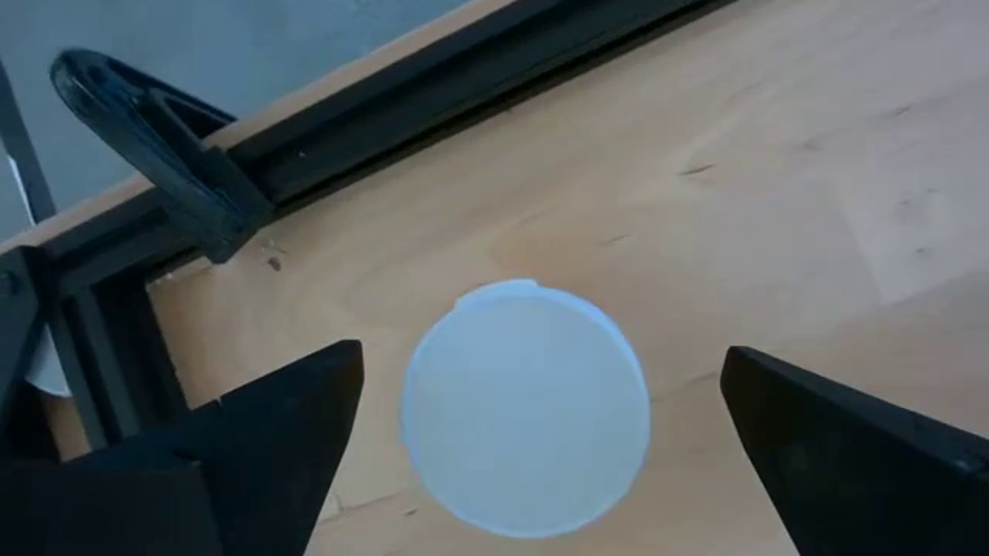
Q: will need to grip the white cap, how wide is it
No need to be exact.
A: 4 centimeters
